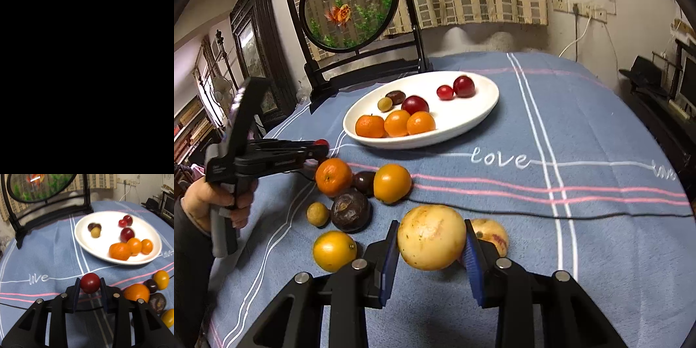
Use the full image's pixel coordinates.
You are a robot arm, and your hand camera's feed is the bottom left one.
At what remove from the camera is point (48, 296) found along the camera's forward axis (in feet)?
0.42

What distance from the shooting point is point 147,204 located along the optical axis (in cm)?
69.0

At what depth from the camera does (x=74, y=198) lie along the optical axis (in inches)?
10.26

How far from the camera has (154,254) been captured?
0.14 meters

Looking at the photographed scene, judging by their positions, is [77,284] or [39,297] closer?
[77,284]

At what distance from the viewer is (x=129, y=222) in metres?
0.23

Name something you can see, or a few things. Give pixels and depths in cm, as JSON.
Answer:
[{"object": "blue tablecloth", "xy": [52, 249], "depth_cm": 21.1}, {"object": "white plate", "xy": [103, 249], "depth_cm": 19.4}, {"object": "round red tomato", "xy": [90, 284], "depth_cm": 11.0}]

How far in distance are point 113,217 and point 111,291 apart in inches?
11.10

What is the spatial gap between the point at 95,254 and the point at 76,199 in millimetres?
931

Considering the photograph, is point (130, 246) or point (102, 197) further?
point (102, 197)

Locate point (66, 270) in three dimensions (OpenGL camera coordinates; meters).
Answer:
(-0.044, -0.020, -0.172)

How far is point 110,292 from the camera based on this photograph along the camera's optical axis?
8.5 centimetres

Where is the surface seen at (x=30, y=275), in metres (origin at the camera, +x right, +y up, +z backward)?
(-0.136, -0.036, -0.163)

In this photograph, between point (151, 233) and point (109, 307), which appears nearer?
point (109, 307)

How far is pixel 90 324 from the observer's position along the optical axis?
0.10 m

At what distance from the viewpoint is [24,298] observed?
13.1cm

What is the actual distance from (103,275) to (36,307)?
12.8 cm

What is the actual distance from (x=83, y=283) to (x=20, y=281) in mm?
175
